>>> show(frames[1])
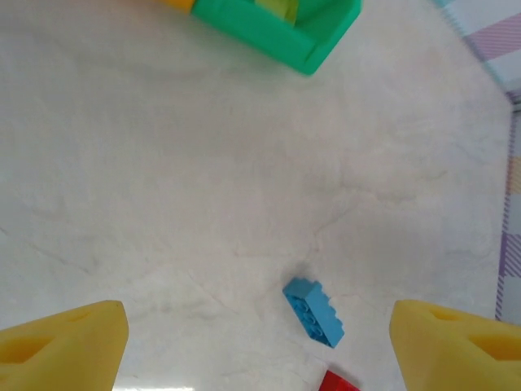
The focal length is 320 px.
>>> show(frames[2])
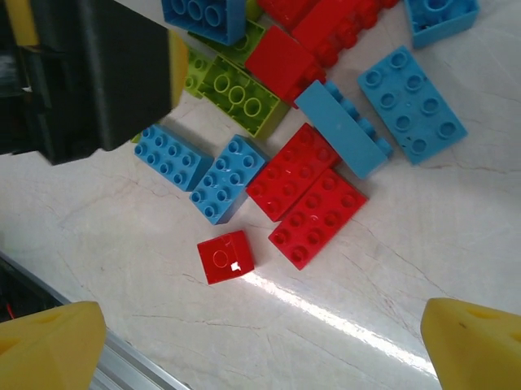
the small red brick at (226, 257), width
Best guess: 0.038 metres.
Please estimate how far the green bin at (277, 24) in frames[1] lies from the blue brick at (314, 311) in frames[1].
About 0.240 metres apart.
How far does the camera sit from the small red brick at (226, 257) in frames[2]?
It's about 0.232 metres away.
